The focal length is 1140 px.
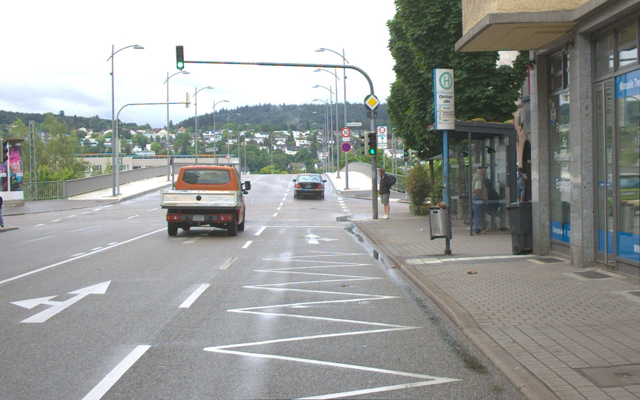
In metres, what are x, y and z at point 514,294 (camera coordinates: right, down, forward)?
(2.38, 1.19, 13.83)

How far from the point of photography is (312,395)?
819 centimetres

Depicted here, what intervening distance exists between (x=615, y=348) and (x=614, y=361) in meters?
0.66

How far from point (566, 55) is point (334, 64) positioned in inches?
895

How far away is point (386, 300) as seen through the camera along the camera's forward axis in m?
14.7

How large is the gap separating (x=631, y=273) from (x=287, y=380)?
7.93 meters

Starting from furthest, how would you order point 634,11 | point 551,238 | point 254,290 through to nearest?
point 551,238
point 254,290
point 634,11

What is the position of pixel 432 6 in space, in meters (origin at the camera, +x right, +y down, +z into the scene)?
(3.35, -5.49, 33.35)

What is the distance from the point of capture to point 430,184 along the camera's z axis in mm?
43194

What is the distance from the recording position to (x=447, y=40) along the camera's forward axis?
111 ft

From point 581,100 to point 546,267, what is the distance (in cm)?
255

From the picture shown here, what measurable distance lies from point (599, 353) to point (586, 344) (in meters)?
0.51

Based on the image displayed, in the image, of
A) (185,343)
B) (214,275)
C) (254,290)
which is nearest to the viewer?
(185,343)

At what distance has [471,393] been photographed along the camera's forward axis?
27.5ft

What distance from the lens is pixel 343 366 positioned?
941 centimetres

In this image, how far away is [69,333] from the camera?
11.4 m

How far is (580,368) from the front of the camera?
29.3 feet

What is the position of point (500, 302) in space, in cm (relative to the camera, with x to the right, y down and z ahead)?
(211, 122, 1316)

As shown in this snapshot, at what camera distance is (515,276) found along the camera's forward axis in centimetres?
1634

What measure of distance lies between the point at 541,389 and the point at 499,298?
5288 mm

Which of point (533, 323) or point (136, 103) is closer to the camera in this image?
point (533, 323)

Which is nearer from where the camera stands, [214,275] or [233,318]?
[233,318]

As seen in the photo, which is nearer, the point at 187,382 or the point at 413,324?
the point at 187,382
